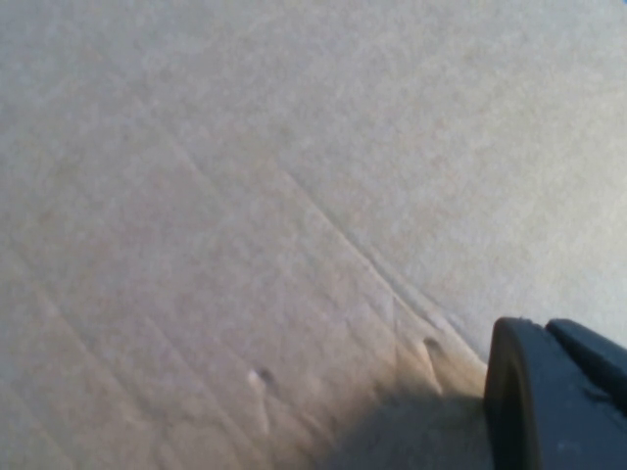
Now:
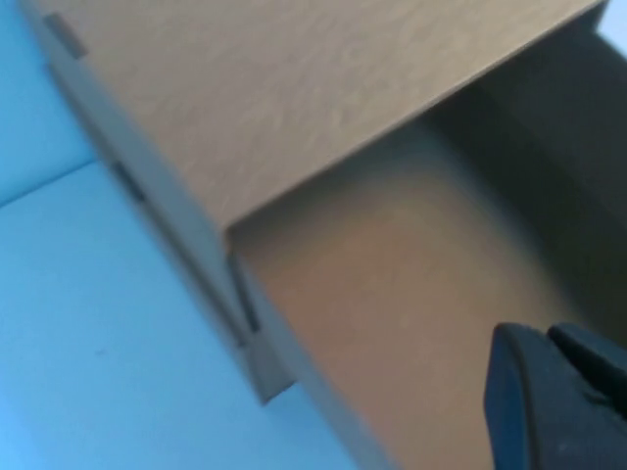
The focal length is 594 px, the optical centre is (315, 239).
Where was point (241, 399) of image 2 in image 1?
out of view
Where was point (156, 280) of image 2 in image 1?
out of view
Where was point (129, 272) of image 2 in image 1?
out of view
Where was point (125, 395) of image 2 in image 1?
out of view
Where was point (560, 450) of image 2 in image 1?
on the gripper
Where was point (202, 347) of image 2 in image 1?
out of view
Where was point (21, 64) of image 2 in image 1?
out of view
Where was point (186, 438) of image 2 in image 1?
out of view
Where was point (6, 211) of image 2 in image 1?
out of view
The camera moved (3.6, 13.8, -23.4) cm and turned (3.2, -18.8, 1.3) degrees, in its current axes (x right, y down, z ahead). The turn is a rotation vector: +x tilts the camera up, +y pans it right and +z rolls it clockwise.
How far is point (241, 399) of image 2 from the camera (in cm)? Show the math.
Match in image 1: out of view, so can't triangulate
Estimated depth: about 48.8 cm
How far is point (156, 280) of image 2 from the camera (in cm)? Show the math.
Match in image 1: out of view, so can't triangulate
Estimated depth: about 54.9 cm
